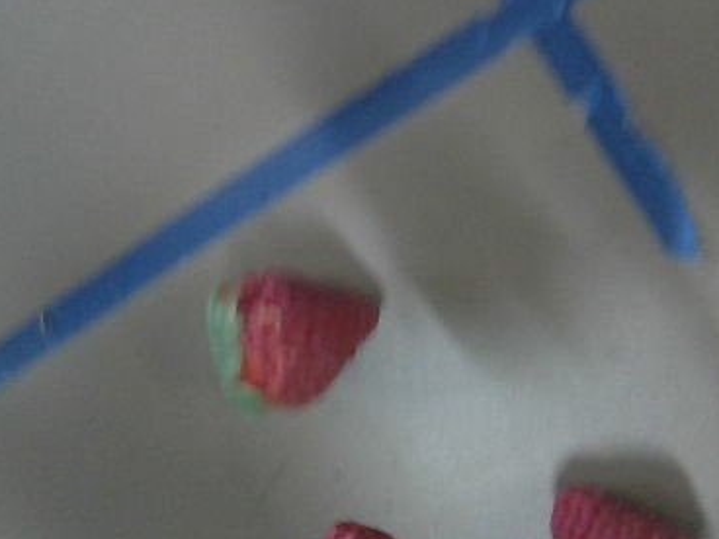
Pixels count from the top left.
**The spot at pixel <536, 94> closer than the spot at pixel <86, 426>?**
yep

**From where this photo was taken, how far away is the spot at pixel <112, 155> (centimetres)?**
20.6 centimetres

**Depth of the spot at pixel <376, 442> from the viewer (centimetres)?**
21.6 centimetres

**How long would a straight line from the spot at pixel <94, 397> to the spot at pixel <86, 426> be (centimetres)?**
0.9 centimetres

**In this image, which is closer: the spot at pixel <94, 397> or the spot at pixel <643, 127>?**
the spot at pixel <643, 127>

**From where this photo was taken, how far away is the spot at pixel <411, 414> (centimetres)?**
21.2 centimetres

